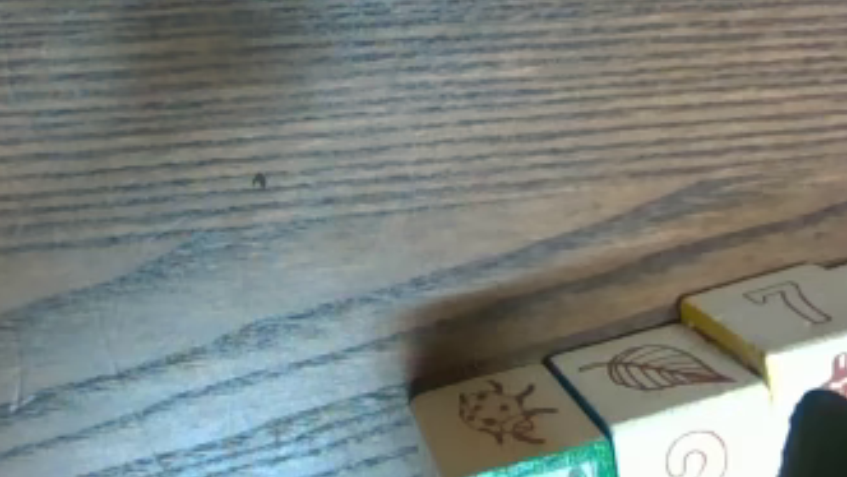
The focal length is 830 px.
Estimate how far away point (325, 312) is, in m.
0.163
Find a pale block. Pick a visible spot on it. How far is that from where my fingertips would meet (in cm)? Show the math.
Where the fingertips would meet: at (327, 435), depth ≈ 9.5 cm
Pale block: at (677, 399), depth ≈ 14.8 cm
Forward = object depth - fingertip depth = 14.8 - 9.5 = 5.3 cm
Right of the fingertips ≈ 6.2 cm
Down from the fingertips ≈ 1.2 cm
Straight-line distance = √(forward² + right² + down²) = √(5.3² + 6.2² + 1.2²) = 8.2 cm
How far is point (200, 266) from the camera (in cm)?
15.8
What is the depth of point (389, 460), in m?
0.171
